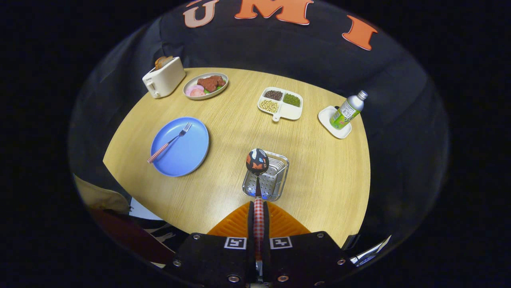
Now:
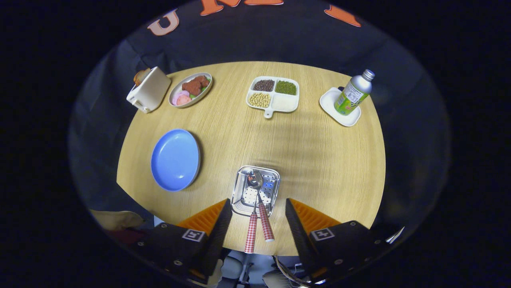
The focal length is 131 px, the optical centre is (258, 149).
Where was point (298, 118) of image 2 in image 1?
[299, 126]
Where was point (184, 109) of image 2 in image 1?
[196, 101]
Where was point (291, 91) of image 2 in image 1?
[296, 104]
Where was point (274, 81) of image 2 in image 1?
[283, 93]
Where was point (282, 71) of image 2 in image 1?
[289, 85]
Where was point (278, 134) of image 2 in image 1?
[282, 136]
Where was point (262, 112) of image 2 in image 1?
[269, 116]
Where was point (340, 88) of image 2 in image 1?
[336, 107]
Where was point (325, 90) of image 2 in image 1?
[323, 107]
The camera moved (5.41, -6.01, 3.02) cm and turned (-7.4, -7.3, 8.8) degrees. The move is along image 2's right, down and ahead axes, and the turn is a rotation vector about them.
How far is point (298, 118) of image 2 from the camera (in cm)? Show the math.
Same point in image 1: (299, 126)
Lens distortion: too large to triangulate
Depth: about 33.1 cm
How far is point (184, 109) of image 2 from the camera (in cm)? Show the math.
Same point in image 1: (196, 101)
Lens distortion: too large to triangulate
Depth: about 38.7 cm
